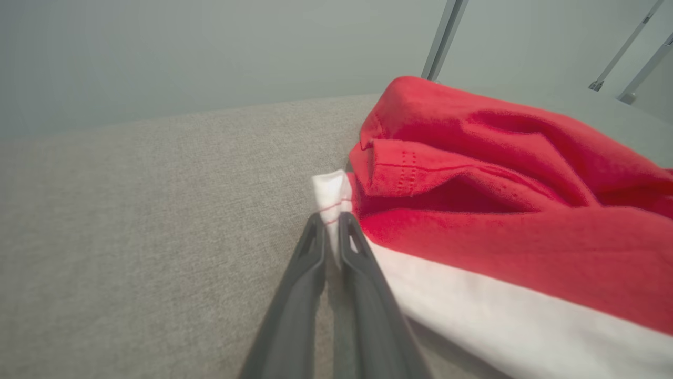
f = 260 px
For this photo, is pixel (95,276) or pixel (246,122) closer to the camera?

Looks like pixel (95,276).

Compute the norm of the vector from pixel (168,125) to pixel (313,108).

They're about 11.6 cm apart.

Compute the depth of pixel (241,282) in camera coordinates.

It's roughly 10.5 cm from the lens.

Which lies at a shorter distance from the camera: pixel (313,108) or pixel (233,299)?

It looks like pixel (233,299) is nearer.

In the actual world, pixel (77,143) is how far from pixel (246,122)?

roughly 11.3 cm

